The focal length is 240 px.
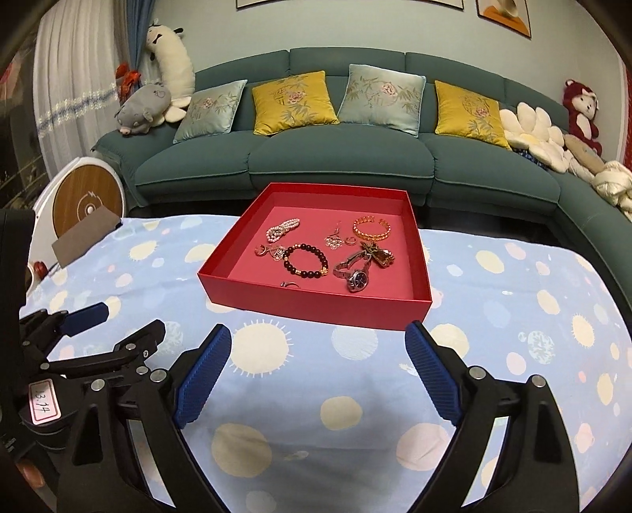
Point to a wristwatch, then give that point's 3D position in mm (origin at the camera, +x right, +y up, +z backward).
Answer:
[354,273], at (43, -20, -273)

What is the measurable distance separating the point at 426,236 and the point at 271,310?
0.26 meters

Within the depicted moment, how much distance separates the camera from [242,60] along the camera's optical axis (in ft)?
3.78

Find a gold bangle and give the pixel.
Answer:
(372, 229)

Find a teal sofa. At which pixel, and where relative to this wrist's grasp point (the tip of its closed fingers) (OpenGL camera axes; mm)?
(340, 158), offset (83, 380, -675)

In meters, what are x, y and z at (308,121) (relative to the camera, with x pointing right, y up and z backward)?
(-0.039, 0.648, -1.042)

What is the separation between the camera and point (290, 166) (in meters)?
0.84

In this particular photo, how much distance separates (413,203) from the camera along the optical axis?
0.91 metres

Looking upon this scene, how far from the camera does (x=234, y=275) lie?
30.6 centimetres

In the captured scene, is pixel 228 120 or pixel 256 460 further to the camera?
pixel 228 120

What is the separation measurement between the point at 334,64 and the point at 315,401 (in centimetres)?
154.3

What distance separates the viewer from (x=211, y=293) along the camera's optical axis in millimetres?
256

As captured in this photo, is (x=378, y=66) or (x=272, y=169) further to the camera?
(x=378, y=66)

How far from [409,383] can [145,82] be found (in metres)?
2.30

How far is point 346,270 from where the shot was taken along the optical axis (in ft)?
1.01

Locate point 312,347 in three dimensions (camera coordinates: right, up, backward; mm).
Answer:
(-4, -89, -225)

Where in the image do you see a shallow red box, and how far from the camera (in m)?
[312, 310], 0.235 m

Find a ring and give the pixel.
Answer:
[288, 284]

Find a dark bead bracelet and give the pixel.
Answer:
[307,261]

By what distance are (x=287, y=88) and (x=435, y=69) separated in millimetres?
884

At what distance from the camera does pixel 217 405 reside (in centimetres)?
17.7

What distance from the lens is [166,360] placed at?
208 millimetres
